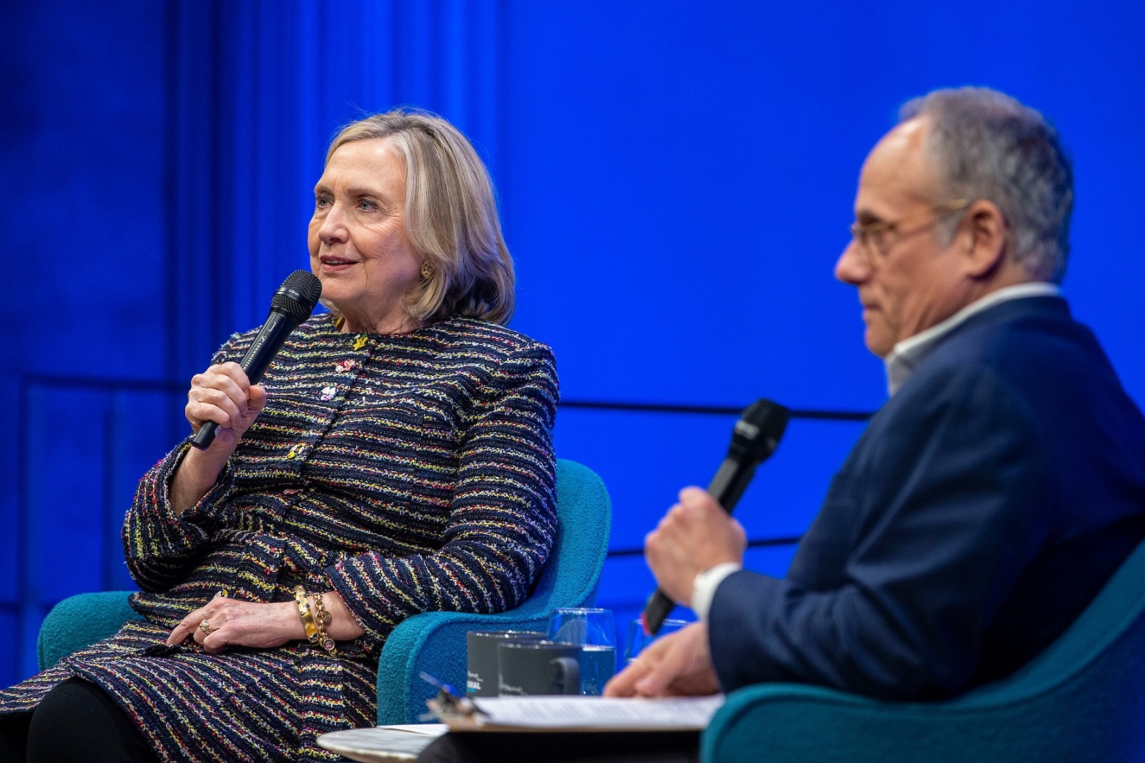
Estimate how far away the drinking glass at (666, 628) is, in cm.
660.4
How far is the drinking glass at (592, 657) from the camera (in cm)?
666.5
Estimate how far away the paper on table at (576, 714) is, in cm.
632.8
